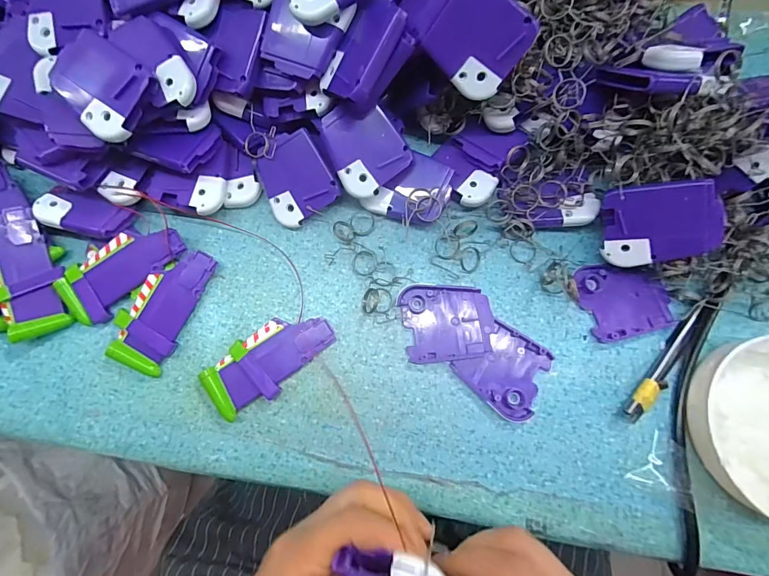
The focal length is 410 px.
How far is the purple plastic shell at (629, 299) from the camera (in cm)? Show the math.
Edges: (576, 301), (670, 301)
Physical size ≈ 6.5 cm
Apparent size = 670 − 576 = 94 px
Depth = focal length × physical size ÷ apparent size = 410 × 6.5 ÷ 94 = 28.4 cm
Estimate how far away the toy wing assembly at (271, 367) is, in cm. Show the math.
Edges: (209, 398), (329, 324)
Physical size ≈ 9.6 cm
Apparent size = √((329 − 209)² + (398 − 324)²) = 141 px
Depth = focal length × physical size ÷ apparent size = 410 × 9.6 ÷ 141 = 27.9 cm
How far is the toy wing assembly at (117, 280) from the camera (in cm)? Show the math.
Edges: (75, 319), (174, 229)
Physical size ≈ 9.6 cm
Apparent size = √((174 − 75)² + (319 − 229)²) = 134 px
Depth = focal length × physical size ÷ apparent size = 410 × 9.6 ÷ 134 = 29.4 cm
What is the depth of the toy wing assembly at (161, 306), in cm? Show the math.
Edges: (198, 250), (137, 371)
Physical size ≈ 9.4 cm
Apparent size = √((198 − 137)² + (371 − 250)²) = 136 px
Depth = focal length × physical size ÷ apparent size = 410 × 9.4 ÷ 136 = 28.3 cm
